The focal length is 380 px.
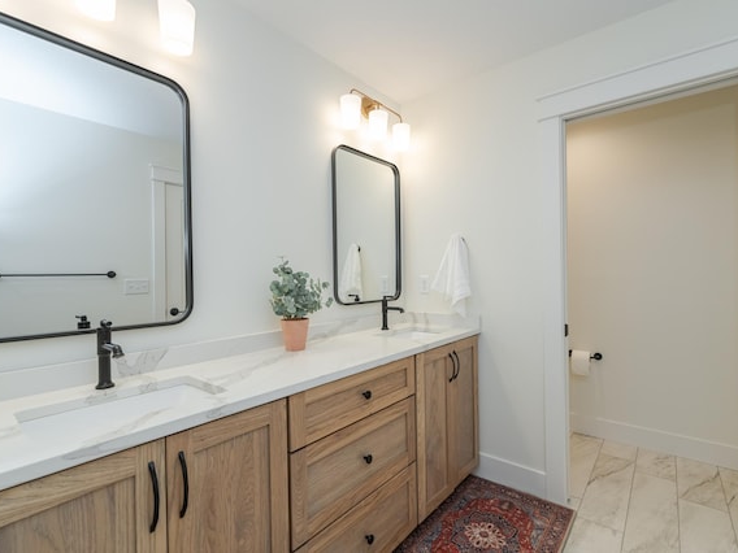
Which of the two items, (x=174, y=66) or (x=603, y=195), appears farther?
(x=603, y=195)

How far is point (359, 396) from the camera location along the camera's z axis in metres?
1.46

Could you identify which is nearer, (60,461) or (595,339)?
(60,461)

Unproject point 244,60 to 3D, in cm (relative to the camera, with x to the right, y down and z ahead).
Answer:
(-56, -98, 172)

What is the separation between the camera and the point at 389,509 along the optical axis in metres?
1.58

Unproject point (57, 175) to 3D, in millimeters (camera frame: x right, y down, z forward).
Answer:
(-985, -319, 1222)

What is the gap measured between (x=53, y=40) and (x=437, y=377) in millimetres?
1956

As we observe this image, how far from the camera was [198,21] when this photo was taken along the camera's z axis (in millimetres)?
1570

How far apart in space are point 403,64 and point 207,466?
2.15 m

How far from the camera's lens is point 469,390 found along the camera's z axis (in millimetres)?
2181

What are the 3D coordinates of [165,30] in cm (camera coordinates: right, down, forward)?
(-73, -88, 137)

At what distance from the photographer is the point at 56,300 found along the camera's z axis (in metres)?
1.22

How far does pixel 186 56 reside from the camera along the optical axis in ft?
4.98

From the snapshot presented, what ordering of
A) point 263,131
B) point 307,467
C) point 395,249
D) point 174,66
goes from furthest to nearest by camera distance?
point 395,249 → point 263,131 → point 174,66 → point 307,467

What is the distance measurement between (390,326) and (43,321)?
170 cm

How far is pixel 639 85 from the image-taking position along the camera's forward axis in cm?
173

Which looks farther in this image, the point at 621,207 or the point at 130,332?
the point at 621,207

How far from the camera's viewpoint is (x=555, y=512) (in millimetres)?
1919

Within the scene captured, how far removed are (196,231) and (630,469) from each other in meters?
2.81

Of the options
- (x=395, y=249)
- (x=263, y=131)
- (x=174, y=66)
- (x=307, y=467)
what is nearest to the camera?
(x=307, y=467)

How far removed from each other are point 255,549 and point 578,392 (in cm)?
261

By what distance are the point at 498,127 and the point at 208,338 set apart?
6.25 ft

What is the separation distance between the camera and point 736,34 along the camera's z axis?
1.52 m
